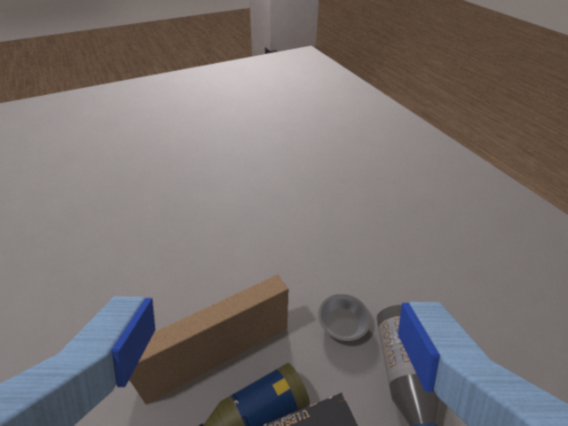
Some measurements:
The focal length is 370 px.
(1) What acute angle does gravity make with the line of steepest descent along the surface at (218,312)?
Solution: 90°
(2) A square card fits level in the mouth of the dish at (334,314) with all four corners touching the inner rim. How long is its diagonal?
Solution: 61 millimetres
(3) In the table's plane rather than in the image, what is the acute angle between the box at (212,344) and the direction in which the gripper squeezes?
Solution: 31°
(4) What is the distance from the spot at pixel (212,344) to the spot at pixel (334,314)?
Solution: 170 millimetres
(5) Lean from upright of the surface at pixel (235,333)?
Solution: 0°
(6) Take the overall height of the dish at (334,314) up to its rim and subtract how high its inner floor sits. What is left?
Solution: 15 millimetres
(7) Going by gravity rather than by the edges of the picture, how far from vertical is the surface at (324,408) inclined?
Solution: 90°
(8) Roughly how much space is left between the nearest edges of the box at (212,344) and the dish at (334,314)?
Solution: 40 millimetres
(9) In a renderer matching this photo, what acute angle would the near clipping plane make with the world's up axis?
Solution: 44°
